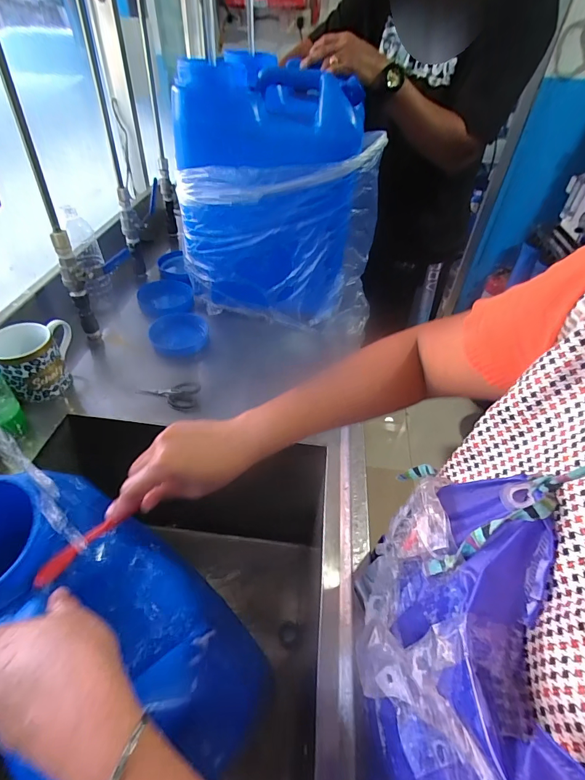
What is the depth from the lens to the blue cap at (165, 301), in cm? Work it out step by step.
Edges: (137, 298), (194, 298)
Real span across the line of sight: about 12.9 cm
Span in pixels = 194 - 137 = 57 px
Focal length: about 380 px
Distance from the camera = focal length * real span / span in pixels = 380 * 12.9 / 57 = 86.0 cm
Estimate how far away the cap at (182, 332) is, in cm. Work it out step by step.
Edges: (148, 334), (209, 335)
Real span across the line of sight: about 12.4 cm
Span in pixels = sqrt((209 - 148)^2 + (335 - 334)^2) = 61 px
Distance from the camera = focal length * real span / span in pixels = 380 * 12.4 / 61 = 77.2 cm
